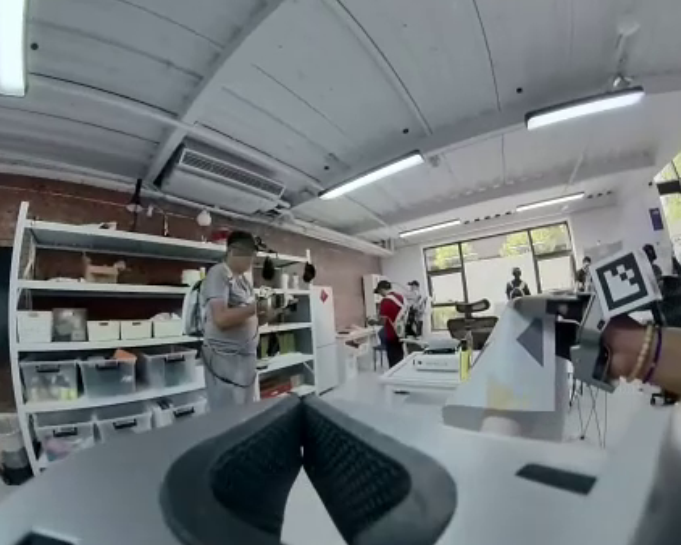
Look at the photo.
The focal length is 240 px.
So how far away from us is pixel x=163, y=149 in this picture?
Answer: 169 cm
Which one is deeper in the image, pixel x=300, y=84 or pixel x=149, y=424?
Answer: Pixel x=300, y=84
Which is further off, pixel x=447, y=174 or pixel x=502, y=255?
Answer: Pixel x=502, y=255
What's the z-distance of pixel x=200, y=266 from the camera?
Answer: 250 cm
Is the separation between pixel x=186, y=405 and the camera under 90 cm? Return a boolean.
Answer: False
